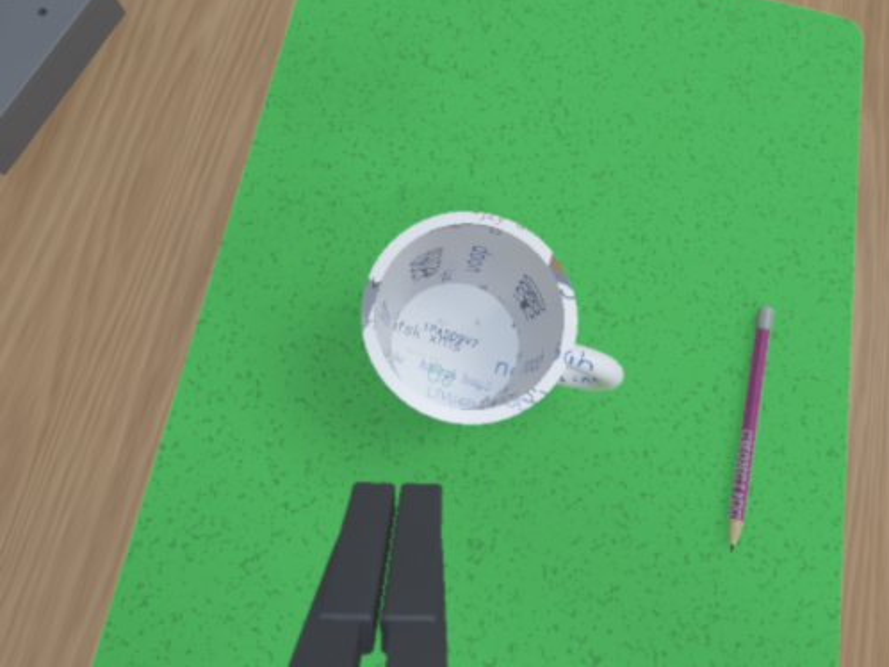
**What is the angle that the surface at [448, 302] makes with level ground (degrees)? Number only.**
0

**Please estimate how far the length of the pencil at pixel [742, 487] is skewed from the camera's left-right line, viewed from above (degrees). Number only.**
75

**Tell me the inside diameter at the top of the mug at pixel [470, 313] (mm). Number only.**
71

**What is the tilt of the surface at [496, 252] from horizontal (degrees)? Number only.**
87

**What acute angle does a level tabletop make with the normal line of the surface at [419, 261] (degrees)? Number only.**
3

